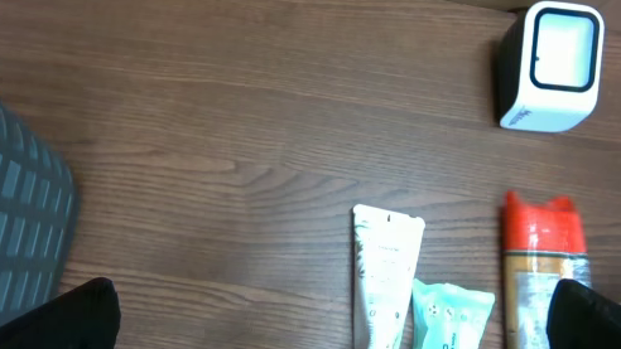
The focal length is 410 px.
Depth estimate for the point at [521, 218], please.
(1) 229 millimetres
(2) 412 millimetres
(3) 742 millimetres
(2)
distance from camera to the point at [72, 37]?
(1) 268 millimetres
(2) 89 millimetres
(3) 155 millimetres
(4) 465 millimetres
(4)
How far into the scene is the point at [486, 105], counting from the camera?
(1) 267 millimetres
(2) 476 millimetres
(2)
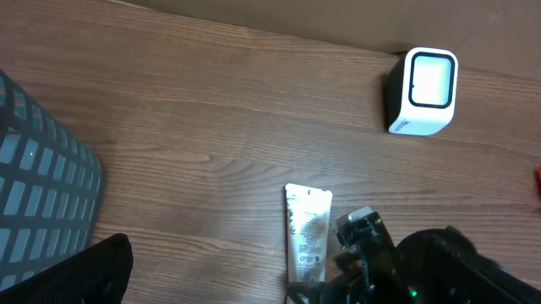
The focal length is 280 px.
Depth estimate for the point at [50, 130], please.
(1) 257 millimetres
(2) 127 millimetres
(1)
distance from camera to the point at [68, 118]?
(1) 428 millimetres
(2) 654 millimetres
(1)
How far into the scene is the point at [166, 280], counting from the camera?
(1) 376 millimetres
(2) 611 millimetres
(1)
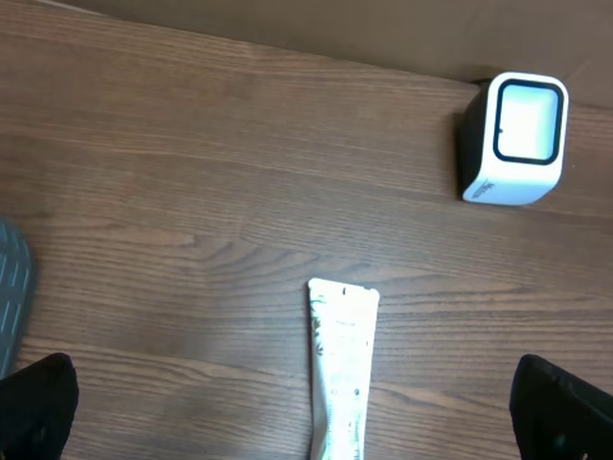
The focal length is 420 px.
Depth estimate for the point at [379, 277], please.
(1) 447 millimetres
(2) 57 millimetres
(3) 113 millimetres
(4) 225 millimetres
(1)
distance from camera to the point at [429, 348]?
(1) 76 millimetres
(2) 432 millimetres
(3) 136 millimetres
(4) 242 millimetres
(2)
How far into the scene is the point at [88, 350], counting from the camera?
(1) 189 millimetres
(2) 544 millimetres
(3) 383 millimetres
(4) 269 millimetres
(3)
